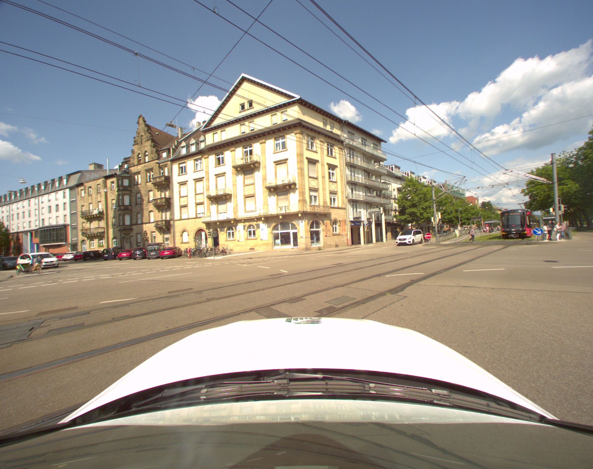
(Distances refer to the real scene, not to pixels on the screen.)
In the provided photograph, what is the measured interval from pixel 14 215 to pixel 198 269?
88.6 meters

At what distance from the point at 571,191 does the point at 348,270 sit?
66.3 m

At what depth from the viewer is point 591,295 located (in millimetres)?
4615

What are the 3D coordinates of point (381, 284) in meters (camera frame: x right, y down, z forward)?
(2.35, 1.47, 6.48)

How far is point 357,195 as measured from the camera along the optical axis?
114 feet

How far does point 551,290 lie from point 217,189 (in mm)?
33894

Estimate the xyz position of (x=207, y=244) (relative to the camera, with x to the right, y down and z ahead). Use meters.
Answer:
(-14.51, 1.70, 34.45)

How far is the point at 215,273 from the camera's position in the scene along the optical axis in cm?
1109

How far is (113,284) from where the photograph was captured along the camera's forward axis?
380 inches

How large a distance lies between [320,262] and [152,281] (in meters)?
8.55

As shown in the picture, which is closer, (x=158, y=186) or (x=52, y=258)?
(x=52, y=258)

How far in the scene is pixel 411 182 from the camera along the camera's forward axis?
155 feet

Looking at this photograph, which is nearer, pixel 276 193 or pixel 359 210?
pixel 276 193

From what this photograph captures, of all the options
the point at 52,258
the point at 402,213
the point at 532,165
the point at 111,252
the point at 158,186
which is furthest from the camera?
the point at 402,213

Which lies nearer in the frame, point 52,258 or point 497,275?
point 497,275

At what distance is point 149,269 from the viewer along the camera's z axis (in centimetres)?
1618

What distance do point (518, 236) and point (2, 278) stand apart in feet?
155

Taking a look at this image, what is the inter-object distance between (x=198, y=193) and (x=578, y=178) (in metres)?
74.7

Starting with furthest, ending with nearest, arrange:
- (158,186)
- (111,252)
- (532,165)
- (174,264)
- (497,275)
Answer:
(158,186), (111,252), (532,165), (174,264), (497,275)

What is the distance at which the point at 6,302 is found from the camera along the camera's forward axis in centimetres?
714

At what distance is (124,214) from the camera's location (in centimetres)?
4044

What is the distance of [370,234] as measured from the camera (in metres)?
44.7

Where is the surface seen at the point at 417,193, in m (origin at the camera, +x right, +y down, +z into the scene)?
(23.97, -8.03, 45.43)
